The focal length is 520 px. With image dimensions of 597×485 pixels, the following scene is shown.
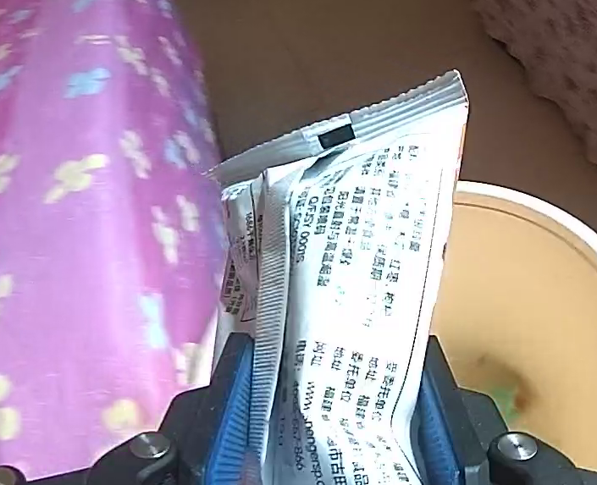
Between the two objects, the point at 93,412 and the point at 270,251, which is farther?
the point at 93,412

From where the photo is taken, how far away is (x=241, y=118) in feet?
3.13

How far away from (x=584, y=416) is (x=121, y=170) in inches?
12.64

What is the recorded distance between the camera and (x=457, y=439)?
8.2cm

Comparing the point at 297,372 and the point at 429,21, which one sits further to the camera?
the point at 429,21

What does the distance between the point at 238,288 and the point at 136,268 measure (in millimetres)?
148

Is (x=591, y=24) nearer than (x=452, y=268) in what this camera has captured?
No

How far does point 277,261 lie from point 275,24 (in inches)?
43.98

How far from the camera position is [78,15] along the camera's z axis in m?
0.43

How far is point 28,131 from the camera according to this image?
0.34 m

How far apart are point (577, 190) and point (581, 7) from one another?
0.904 feet

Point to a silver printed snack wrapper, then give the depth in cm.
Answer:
[351,331], 9.9 cm

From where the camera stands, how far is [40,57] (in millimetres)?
408

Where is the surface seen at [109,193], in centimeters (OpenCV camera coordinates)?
(-10.9, -2.7, 28.5)

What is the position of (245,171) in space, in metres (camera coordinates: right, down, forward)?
(-0.014, -0.019, 0.139)

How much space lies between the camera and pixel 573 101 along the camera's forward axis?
0.67 m

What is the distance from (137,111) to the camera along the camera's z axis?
37.4cm

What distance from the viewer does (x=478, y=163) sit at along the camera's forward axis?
2.475ft
